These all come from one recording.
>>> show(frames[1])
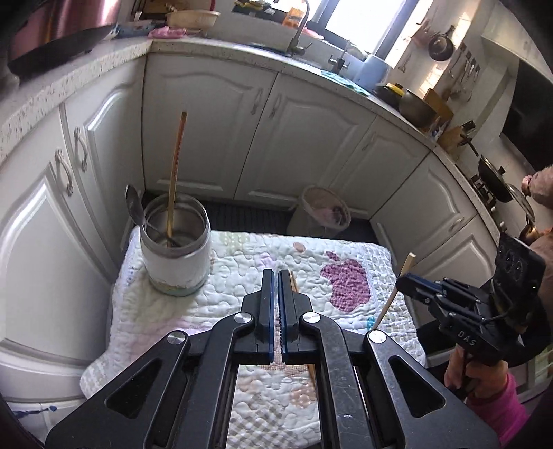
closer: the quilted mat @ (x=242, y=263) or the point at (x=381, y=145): The quilted mat @ (x=242, y=263)
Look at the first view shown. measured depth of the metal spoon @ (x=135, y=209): 18.6 cm
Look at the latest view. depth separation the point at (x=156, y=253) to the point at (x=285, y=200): 89.8 cm
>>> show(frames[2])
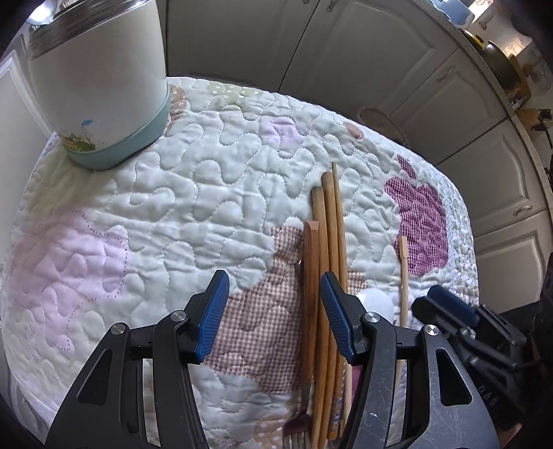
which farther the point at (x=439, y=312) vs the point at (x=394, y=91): The point at (x=394, y=91)
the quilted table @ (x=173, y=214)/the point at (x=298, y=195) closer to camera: The quilted table @ (x=173, y=214)
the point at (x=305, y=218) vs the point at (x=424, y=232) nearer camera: The point at (x=305, y=218)
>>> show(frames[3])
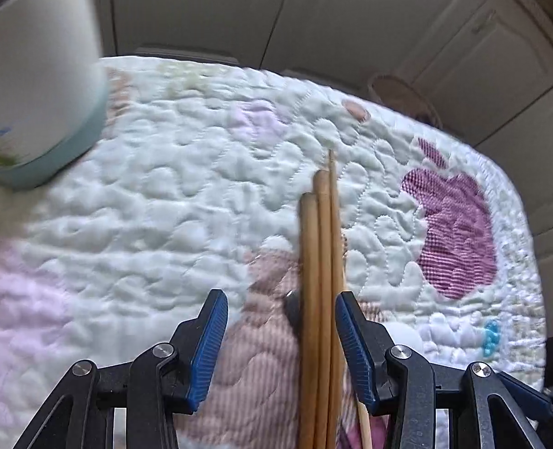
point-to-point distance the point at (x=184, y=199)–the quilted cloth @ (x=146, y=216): 2.2 cm
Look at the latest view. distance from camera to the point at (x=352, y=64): 71.2 cm
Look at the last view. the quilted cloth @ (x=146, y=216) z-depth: 13.7 cm
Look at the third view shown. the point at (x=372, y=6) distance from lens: 51.7 cm
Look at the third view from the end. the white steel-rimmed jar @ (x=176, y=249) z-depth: 21.1 cm
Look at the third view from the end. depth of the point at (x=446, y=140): 98.0 cm
